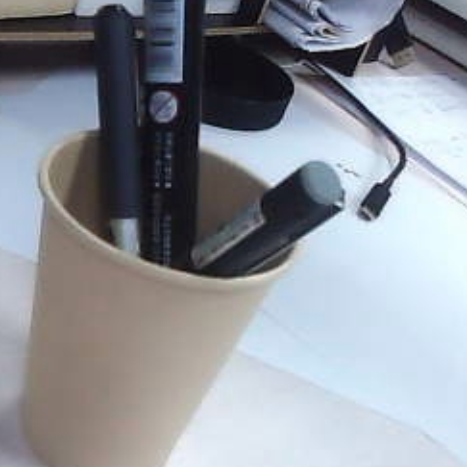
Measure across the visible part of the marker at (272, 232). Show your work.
Real size ≈ 1.3 cm
Edges: (252, 203), (284, 249)
Size in the image = √((284 - 252)² + (249 - 203)²) = 56 px
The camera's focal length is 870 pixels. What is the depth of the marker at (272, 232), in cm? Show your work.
Depth = focal length × real size / size in the image = 870 × 1.3 / 56 = 20.2 cm
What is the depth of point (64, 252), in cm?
21.7
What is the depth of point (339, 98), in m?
0.603
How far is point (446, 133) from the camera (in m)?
0.608
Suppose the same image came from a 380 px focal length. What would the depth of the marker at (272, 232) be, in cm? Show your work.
Depth = focal length × real size / size in the image = 380 × 1.3 / 56 = 8.8 cm
